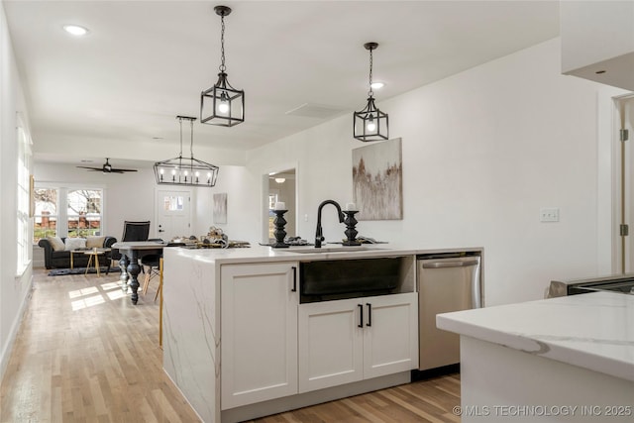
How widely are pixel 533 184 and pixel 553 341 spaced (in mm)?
3139

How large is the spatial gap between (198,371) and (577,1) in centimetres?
228

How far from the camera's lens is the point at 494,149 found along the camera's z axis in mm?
3924

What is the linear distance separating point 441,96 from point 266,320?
314cm

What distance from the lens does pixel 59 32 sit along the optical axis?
10.9 feet

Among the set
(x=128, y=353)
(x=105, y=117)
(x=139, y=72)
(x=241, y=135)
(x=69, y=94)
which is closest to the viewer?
(x=128, y=353)

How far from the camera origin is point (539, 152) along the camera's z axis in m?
3.58

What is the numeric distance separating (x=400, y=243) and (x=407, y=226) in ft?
0.70

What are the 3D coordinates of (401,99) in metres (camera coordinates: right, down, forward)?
(0.95, -1.26, 4.98)

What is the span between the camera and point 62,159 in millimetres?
10258

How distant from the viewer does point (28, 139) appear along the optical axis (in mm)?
5633

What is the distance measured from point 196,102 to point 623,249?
4.48 m

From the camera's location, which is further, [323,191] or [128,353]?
[323,191]

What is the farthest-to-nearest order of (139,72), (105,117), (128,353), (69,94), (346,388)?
(105,117) > (69,94) > (139,72) > (128,353) > (346,388)

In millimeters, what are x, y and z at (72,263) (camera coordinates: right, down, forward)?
(-5361, 1131, 9742)

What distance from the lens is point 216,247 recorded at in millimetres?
3076

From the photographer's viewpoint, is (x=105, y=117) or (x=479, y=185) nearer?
(x=479, y=185)

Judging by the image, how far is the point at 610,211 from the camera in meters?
3.11

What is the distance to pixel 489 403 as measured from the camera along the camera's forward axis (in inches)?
37.0

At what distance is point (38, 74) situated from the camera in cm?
429

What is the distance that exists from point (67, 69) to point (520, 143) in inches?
162

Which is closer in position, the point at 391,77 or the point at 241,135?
the point at 391,77

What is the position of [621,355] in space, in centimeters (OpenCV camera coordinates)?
(50, 23, 72)
